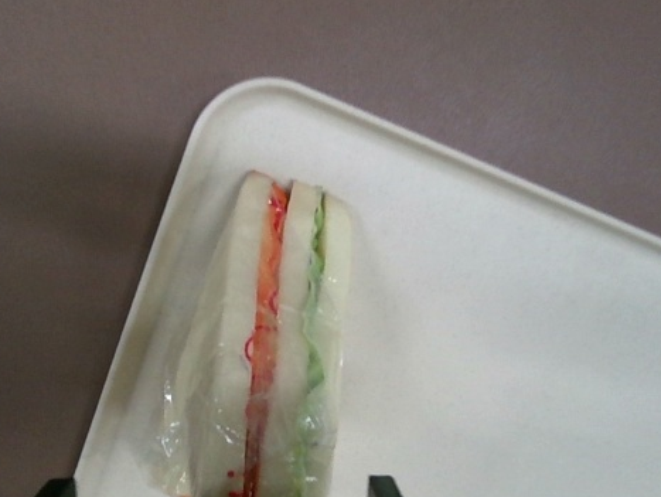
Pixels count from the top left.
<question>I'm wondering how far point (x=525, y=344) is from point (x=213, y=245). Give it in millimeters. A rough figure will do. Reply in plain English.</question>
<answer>The direct distance between point (x=213, y=245) and point (x=525, y=344) works out to 155 mm.</answer>
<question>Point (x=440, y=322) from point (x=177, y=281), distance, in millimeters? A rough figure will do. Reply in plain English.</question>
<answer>Measured point to point, point (x=440, y=322) and point (x=177, y=281) are 123 mm apart.</answer>
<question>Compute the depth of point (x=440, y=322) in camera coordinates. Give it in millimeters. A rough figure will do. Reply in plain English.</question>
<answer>The photo places point (x=440, y=322) at a depth of 259 mm.</answer>
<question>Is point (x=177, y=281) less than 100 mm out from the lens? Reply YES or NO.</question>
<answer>NO</answer>
